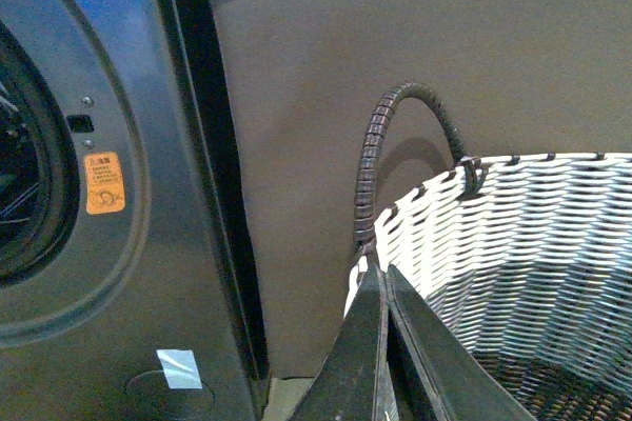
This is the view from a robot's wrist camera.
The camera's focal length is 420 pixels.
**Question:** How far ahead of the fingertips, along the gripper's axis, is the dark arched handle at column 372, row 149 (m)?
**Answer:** 0.130

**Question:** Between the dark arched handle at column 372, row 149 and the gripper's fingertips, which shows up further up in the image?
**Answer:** the dark arched handle at column 372, row 149

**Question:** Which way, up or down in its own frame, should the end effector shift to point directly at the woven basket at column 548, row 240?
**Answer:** down

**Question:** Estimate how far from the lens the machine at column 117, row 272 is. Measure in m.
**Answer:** 0.396

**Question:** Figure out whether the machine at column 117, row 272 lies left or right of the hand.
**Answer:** left

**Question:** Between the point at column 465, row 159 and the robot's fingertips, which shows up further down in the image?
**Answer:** the robot's fingertips

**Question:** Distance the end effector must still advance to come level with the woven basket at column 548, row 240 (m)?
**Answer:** 0.223

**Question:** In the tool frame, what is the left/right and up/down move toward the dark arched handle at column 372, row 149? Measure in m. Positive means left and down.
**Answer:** -0.011, 0.030

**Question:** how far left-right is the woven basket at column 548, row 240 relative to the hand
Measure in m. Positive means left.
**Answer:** -0.181

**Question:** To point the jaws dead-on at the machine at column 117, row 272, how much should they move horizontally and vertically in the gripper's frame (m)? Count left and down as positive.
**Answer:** 0.218, 0.204

